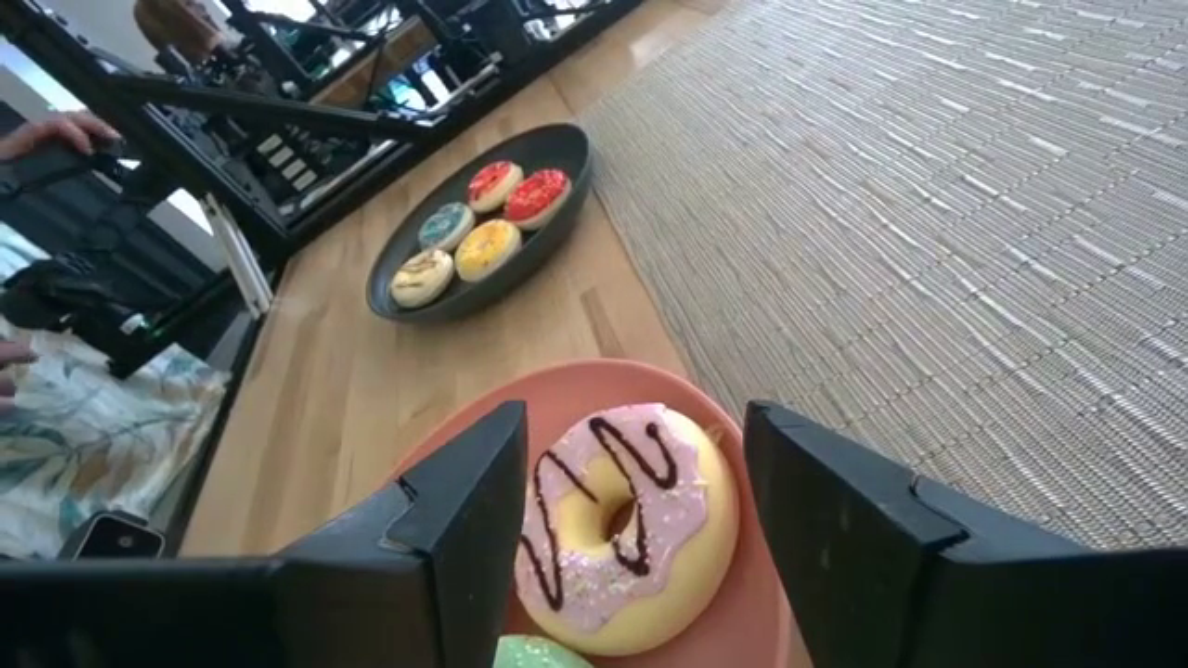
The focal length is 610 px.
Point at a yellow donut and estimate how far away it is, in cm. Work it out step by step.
Location: (489, 247)
Endpoints: (456, 272), (513, 226)
Apparent size = √((513 − 456)² + (272 − 226)²) = 73 px
True size ≈ 4.7 cm
Distance = focal length × true size / apparent size = 610 × 4.7 / 73 = 39.3 cm
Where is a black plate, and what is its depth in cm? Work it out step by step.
Location: (554, 145)
Endpoints: (381, 314), (588, 145)
Apparent size = √((588 − 381)² + (314 − 145)²) = 267 px
True size ≈ 18.5 cm
Distance = focal length × true size / apparent size = 610 × 18.5 / 267 = 42.3 cm
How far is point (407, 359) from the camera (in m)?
0.396
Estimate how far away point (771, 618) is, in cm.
17.4
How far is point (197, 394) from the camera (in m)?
3.011
